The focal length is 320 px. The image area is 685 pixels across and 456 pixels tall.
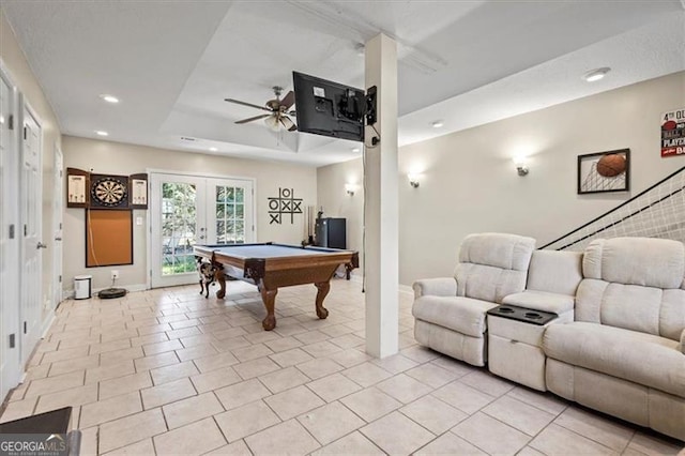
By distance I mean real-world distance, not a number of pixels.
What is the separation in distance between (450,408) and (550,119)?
11.5ft

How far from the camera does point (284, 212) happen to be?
7.52 metres

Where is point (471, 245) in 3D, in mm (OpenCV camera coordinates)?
(1393, 191, 3502)

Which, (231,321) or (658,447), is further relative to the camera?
(231,321)

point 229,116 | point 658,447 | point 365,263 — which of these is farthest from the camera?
point 229,116

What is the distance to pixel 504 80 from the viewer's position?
320 cm

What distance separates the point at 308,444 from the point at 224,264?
2856 mm

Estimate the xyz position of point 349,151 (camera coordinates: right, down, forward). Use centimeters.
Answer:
(13, -146, 620)

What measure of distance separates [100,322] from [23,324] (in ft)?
4.73

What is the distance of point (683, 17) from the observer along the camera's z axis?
2.22 metres

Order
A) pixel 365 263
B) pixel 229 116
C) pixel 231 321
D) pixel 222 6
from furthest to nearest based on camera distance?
pixel 229 116
pixel 231 321
pixel 365 263
pixel 222 6

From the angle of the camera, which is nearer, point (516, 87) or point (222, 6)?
point (222, 6)

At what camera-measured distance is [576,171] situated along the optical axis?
364 cm

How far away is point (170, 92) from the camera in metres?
3.50

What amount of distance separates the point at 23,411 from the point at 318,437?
1905 millimetres

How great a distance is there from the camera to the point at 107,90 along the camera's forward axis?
3.43 m

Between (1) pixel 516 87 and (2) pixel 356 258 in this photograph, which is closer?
(1) pixel 516 87

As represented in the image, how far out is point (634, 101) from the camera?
3240mm

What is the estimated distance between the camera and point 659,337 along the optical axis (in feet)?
6.96

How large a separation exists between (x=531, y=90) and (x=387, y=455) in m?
3.60

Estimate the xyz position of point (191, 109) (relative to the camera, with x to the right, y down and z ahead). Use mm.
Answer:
(-2187, -1708, 4684)

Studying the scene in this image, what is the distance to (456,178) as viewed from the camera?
16.1 feet

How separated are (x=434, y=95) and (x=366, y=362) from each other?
9.47 ft
